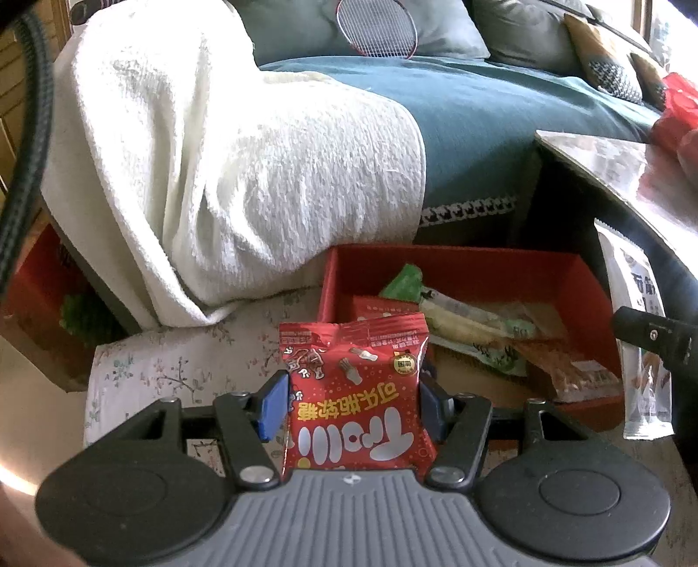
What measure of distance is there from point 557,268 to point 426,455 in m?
0.306

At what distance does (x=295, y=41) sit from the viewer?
548 mm

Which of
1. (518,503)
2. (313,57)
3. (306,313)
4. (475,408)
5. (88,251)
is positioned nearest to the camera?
(518,503)

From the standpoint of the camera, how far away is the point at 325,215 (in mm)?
285

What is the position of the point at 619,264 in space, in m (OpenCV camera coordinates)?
(0.155, -0.021, 0.142)

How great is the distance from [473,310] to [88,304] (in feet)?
1.544

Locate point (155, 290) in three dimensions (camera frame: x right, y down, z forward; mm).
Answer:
(-185, -10, 266)

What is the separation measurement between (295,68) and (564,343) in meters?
0.627

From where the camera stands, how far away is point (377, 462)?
0.407 feet

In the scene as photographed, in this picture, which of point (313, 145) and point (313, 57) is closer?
point (313, 145)

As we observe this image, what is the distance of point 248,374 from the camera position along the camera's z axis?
292 mm

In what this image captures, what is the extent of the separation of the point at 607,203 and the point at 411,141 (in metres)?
0.216

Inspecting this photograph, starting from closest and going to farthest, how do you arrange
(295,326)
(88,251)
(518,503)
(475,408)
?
(518,503)
(475,408)
(295,326)
(88,251)

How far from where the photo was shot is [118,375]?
0.284m

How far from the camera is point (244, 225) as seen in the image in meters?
0.263

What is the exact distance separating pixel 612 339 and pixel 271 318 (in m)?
0.359

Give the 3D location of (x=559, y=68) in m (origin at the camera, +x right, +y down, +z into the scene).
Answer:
(0.773, -0.878, 0.802)

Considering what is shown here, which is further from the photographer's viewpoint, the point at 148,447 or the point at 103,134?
the point at 103,134

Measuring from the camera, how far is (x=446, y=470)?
6.1cm

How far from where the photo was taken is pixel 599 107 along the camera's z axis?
1.319ft

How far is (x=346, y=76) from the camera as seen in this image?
1.400ft

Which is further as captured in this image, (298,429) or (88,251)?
(88,251)

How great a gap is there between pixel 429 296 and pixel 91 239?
12.84 inches
